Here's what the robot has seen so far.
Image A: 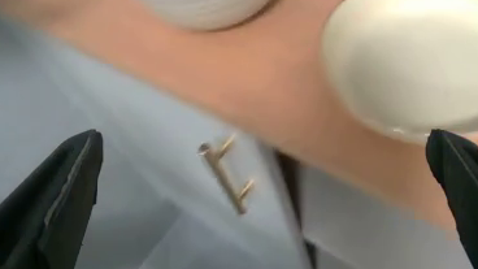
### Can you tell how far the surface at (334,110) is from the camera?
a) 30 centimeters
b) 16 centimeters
a

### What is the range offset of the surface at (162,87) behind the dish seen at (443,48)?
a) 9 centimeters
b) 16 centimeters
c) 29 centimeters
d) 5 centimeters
d

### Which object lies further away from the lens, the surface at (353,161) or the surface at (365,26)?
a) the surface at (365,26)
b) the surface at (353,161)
a

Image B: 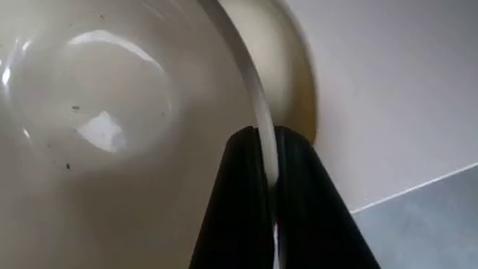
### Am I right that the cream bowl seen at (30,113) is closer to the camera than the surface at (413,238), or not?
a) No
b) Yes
b

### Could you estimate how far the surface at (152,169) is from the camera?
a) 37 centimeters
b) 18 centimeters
b

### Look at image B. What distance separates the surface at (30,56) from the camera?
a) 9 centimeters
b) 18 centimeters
b

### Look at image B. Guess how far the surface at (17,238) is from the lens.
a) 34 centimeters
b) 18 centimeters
b

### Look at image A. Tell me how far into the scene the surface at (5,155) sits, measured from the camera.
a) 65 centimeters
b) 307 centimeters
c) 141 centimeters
a

